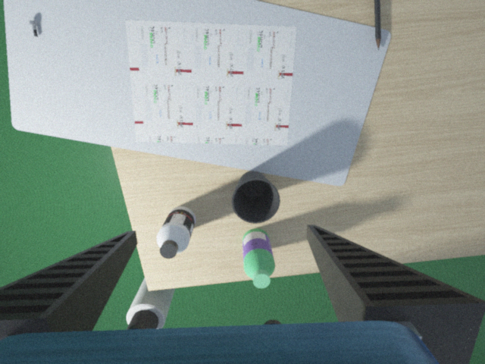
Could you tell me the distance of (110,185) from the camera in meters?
1.48

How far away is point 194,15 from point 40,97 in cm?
32.1

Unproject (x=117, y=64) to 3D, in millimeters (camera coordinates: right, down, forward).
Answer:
(-224, -211, 492)

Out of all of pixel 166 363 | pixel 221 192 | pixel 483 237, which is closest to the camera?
pixel 166 363

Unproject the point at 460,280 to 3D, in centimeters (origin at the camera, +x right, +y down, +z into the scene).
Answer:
(138.3, 62.8, 173.5)

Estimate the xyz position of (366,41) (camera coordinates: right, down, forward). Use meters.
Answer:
(0.222, -0.252, 0.491)

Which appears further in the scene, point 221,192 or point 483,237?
point 483,237

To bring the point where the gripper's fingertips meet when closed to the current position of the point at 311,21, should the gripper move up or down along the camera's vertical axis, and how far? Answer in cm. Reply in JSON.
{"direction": "up", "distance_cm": 30.7}

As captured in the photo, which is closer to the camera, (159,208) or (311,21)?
(311,21)

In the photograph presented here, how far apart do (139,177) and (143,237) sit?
13.8 cm

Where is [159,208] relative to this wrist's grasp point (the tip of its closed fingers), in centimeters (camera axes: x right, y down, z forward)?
(-16.6, 2.9, 44.3)

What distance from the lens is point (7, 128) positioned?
137.5 cm

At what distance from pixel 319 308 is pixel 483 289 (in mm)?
1064

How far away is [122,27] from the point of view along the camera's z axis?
1.555 feet

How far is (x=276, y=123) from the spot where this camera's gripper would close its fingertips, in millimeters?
424

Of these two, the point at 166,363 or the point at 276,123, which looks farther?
the point at 276,123

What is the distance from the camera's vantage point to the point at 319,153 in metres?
0.55

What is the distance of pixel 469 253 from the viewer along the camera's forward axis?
0.64 metres

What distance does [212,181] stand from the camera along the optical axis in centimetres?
56.6

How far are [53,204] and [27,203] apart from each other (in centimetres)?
14.2

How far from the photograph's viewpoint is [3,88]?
1.32 meters

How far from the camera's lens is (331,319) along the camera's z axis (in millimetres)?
1805

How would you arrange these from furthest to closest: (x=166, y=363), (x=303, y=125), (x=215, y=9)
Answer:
(x=303, y=125)
(x=215, y=9)
(x=166, y=363)

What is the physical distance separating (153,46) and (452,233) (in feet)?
2.42

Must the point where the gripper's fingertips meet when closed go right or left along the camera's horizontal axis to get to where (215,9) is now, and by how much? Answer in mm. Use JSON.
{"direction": "left", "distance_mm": 36}

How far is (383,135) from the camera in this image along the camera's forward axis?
0.55m

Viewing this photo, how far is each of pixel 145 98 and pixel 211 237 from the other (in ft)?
1.03
